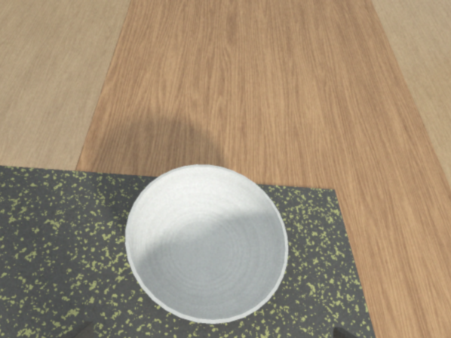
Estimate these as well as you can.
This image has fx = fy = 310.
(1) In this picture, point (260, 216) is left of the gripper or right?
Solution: right
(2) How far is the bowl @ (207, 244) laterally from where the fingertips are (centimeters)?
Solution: left by 1
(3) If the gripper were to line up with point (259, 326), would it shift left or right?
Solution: right
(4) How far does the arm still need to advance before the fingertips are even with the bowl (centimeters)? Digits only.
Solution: 23
